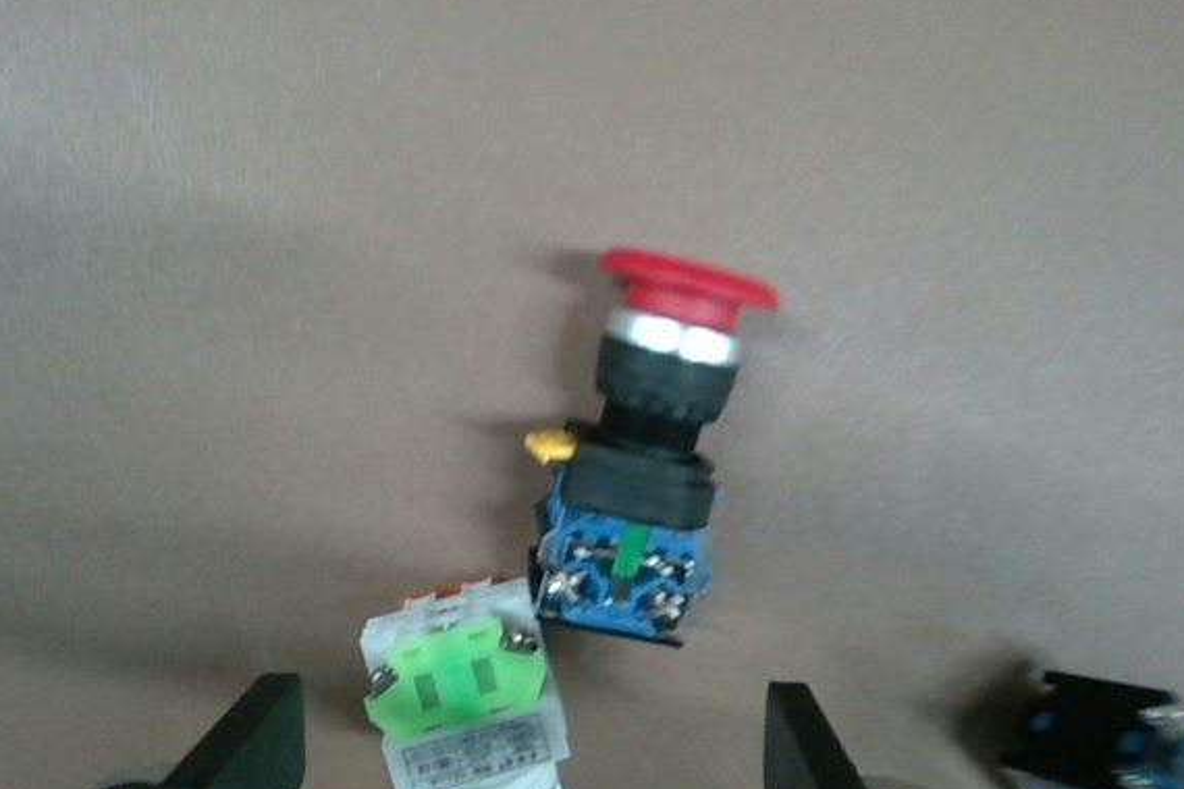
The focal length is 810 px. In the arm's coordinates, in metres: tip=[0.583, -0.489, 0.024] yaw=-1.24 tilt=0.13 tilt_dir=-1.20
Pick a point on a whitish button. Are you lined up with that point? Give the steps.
Whitish button: at (462, 719)
Where the gripper would land: (535, 729)
Offset right in the image ≈ -0.015 m
Offset up in the image ≈ 0.003 m
Image right, in the arm's axes = (cos(yaw), sin(yaw)) = (cos(-1.24), sin(-1.24)) = (0.325, -0.946)
Image up, in the arm's axes = (-sin(yaw), cos(yaw)) = (0.946, 0.325)
Move = offset right × image right + offset up × image up = -0.015 × (0.325, -0.946) + 0.003 × (0.946, 0.325) = (-0.002, 0.015) m
Target = tip + move = (0.583, -0.489) + (-0.002, 0.015) = (0.581, -0.474) m
Length of the move = √((-0.002)² + 0.015²) = 0.015 m
Lined up (within 0.02 m)? 0.015 < 0.02, so yes
